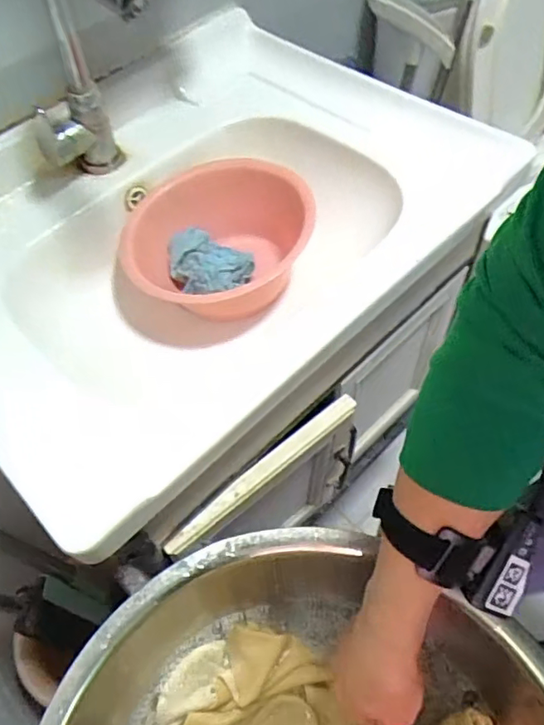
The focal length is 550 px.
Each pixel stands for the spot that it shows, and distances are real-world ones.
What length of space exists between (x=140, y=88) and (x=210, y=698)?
68.2 cm

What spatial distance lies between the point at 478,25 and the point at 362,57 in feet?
0.580

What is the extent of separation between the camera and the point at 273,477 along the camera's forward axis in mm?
562

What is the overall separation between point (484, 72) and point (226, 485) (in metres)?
0.820

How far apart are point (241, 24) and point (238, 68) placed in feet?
0.219

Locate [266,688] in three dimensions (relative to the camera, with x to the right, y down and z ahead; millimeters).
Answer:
(-5, 267, 449)

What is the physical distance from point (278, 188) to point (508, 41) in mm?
568

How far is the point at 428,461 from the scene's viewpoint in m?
0.318

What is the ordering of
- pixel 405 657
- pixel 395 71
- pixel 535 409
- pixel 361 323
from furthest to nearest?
1. pixel 395 71
2. pixel 361 323
3. pixel 405 657
4. pixel 535 409

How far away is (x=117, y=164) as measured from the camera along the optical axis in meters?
0.676

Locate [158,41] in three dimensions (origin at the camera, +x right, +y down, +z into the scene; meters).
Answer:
(-0.149, -0.423, 0.725)

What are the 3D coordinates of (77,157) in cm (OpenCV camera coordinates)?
(-23.2, -24.4, 65.1)

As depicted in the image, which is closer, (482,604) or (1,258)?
(482,604)

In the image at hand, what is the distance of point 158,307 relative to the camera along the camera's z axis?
631 mm

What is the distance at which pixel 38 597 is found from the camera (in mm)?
646

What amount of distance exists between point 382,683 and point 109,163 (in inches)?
23.94

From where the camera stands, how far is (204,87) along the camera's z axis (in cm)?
72.4

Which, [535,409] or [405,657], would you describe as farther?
[405,657]

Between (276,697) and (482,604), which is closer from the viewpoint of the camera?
(482,604)

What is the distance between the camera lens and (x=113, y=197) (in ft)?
2.188

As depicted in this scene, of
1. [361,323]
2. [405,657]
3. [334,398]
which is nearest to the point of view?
[405,657]

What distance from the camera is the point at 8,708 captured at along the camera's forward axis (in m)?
0.737

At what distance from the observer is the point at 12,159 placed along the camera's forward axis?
2.120ft
